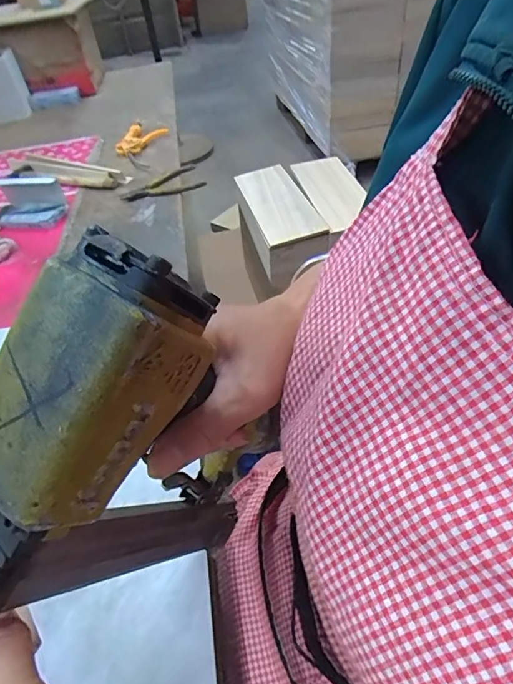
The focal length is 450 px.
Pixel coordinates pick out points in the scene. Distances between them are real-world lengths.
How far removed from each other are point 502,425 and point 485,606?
0.051m

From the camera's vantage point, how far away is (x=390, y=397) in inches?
6.49

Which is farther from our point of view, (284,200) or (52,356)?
(284,200)

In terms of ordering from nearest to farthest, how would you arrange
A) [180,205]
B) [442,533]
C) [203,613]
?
[442,533] → [203,613] → [180,205]

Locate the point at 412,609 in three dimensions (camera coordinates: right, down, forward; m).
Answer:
(0.048, 0.083, 0.144)

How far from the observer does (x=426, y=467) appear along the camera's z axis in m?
0.149

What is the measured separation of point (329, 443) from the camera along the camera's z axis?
17.7 centimetres

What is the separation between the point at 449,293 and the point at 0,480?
166mm

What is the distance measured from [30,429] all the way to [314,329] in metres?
0.131

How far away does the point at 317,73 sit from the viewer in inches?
77.14

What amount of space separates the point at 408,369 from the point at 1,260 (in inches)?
28.95

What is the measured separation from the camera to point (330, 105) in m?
1.894

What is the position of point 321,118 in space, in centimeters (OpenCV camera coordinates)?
(28.5, -98.8, 199.2)

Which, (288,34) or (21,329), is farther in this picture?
(288,34)

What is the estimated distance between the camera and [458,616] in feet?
0.437

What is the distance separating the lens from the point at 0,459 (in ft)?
0.516

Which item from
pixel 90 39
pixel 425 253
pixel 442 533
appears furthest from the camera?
pixel 90 39

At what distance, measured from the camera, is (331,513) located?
174mm

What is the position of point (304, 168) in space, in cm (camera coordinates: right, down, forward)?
(9.9, -35.9, 93.6)

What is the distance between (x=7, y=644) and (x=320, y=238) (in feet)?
2.193

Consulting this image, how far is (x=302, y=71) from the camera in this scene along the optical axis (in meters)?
2.180

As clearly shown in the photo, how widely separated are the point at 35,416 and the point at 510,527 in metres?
0.148

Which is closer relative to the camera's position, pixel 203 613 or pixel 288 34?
pixel 203 613
